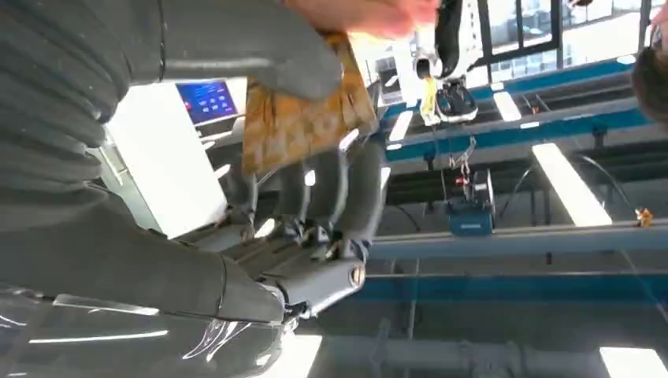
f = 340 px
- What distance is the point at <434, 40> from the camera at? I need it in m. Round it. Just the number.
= 1.7
